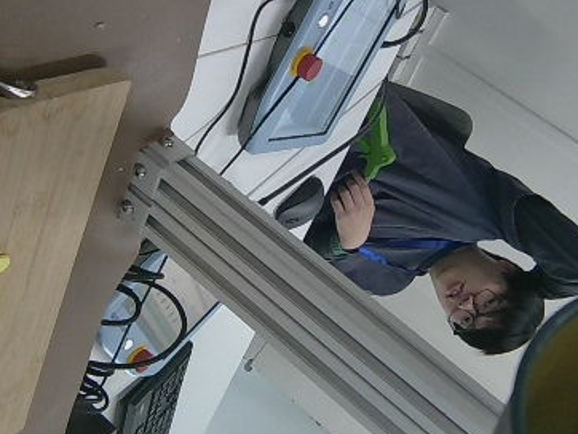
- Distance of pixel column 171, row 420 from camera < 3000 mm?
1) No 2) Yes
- 2) Yes
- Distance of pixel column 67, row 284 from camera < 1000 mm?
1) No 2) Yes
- 2) Yes
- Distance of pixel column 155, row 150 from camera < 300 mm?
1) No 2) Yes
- 1) No
